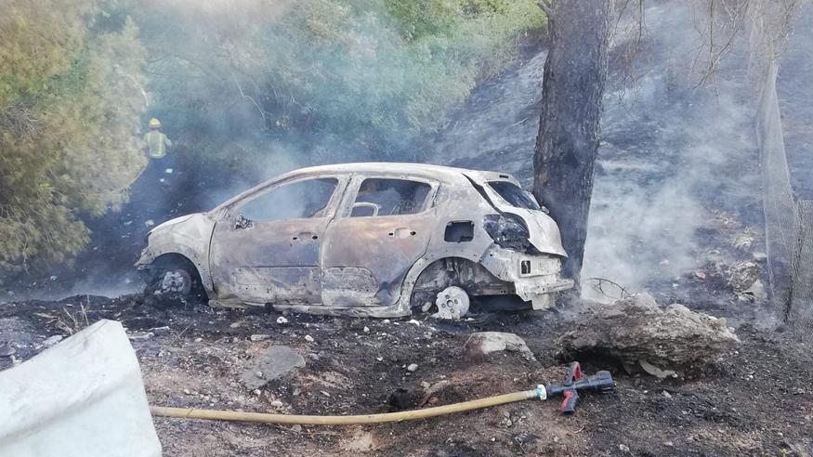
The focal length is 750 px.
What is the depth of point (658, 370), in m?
5.176
